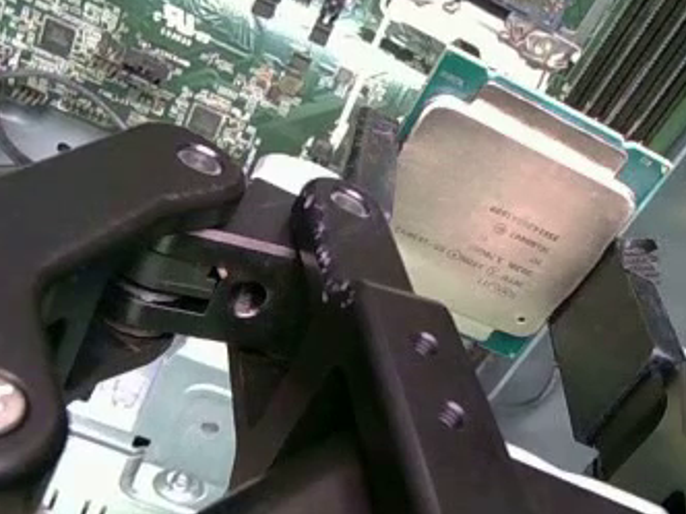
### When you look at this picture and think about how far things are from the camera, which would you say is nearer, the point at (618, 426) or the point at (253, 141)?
Closer: the point at (618, 426)

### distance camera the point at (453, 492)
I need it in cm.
6.9 cm or so.

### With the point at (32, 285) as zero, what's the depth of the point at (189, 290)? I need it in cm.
About 2.9 cm.

